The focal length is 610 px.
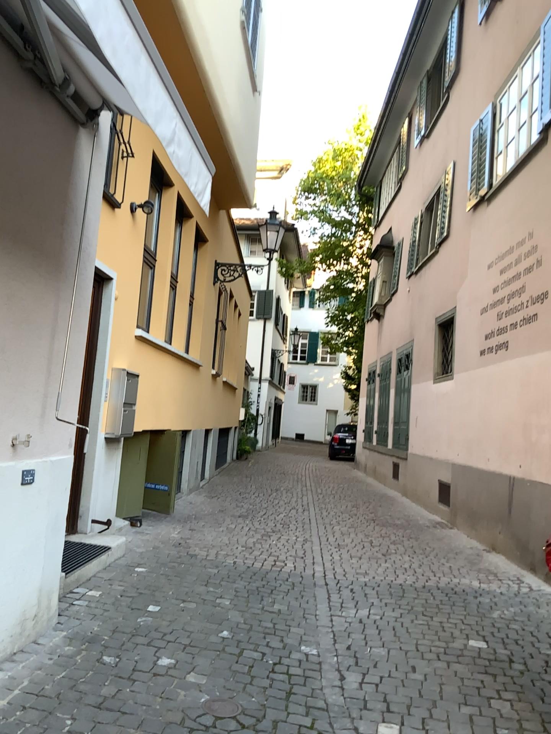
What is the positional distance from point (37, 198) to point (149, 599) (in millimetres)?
2669

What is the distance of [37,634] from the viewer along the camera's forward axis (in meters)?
3.29

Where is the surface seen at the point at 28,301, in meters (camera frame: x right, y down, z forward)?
(-1.23, -0.29, 3.06)

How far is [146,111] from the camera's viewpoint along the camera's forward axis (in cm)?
230

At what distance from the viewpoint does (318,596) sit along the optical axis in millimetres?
4613

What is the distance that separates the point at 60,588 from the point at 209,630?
1030 mm

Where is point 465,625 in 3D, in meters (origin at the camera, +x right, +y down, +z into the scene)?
(1.33, 1.86, 4.25)

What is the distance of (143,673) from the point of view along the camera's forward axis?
307 centimetres

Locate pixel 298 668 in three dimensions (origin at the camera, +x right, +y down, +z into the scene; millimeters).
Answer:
(135, 1731, 3414)

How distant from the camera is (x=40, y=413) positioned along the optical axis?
3223mm

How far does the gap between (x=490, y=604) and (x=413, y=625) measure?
2.67 feet

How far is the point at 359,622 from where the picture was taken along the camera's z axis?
4.20m

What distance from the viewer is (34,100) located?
9.61 ft

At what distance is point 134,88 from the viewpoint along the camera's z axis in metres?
2.14

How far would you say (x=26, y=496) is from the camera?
123 inches

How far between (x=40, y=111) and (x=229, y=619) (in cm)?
320
